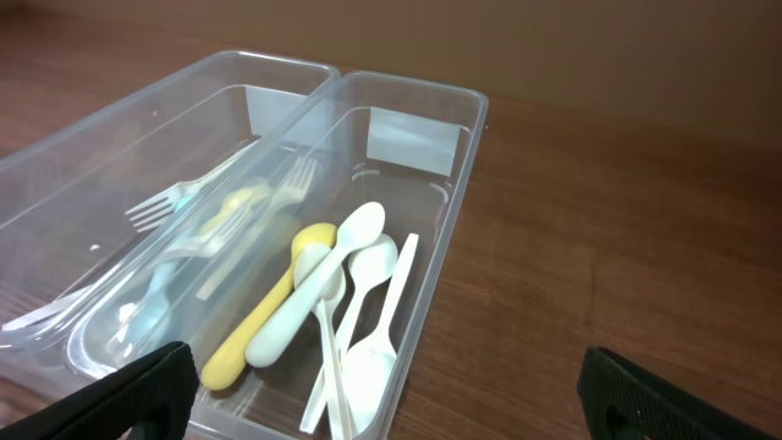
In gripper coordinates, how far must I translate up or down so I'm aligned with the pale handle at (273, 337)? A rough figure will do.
down by 4 inches

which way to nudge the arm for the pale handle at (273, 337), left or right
left

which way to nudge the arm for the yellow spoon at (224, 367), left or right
left

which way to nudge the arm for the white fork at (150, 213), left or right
left

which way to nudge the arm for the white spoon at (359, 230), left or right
left

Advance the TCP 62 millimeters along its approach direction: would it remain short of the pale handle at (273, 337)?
yes

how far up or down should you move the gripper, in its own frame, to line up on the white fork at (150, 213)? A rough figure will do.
down by 3 inches

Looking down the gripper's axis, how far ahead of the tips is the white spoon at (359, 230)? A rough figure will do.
about 8 inches

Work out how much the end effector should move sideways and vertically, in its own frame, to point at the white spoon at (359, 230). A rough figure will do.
left by 1 inch / down by 3 inches

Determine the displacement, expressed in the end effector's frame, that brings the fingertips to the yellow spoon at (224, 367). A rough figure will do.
left by 4 inches / down by 4 inches / forward by 4 inches

